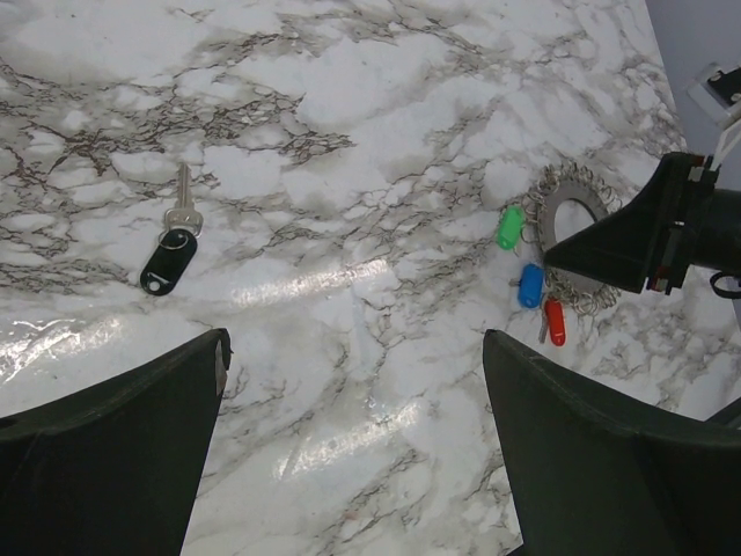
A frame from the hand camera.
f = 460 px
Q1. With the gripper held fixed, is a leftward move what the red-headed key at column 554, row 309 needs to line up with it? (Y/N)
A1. Y

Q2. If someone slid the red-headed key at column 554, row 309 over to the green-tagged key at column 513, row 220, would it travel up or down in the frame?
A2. Up

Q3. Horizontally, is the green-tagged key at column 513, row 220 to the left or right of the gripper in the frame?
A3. Right

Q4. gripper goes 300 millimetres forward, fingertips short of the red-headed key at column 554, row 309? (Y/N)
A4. N

